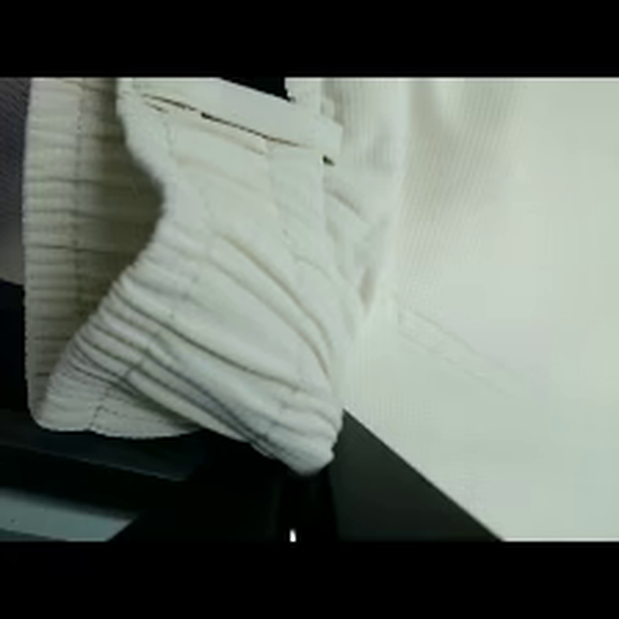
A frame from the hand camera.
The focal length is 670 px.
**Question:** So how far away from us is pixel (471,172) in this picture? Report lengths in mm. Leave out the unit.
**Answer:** 205

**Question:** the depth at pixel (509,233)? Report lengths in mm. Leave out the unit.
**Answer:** 214

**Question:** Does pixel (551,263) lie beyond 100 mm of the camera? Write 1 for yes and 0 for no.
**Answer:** 1

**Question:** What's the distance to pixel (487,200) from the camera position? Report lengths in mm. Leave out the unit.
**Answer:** 208

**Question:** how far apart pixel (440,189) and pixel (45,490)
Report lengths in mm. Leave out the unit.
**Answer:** 164

